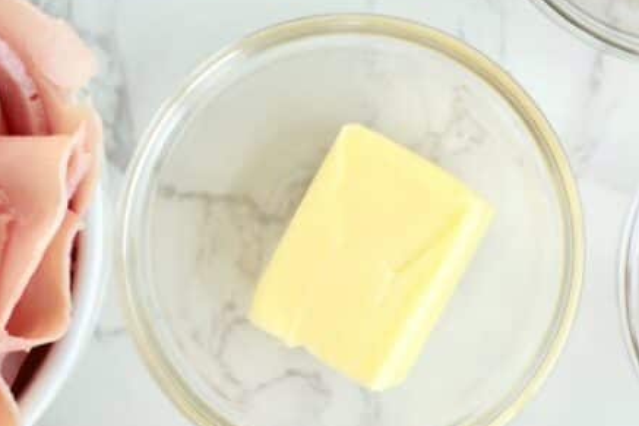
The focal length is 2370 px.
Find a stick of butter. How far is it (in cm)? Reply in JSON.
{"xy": [369, 258], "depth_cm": 44.7}
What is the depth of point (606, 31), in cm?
45.4
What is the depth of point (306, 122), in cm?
48.0
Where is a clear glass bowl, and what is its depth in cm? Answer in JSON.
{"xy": [250, 201], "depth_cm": 47.5}
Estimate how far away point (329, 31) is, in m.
0.47
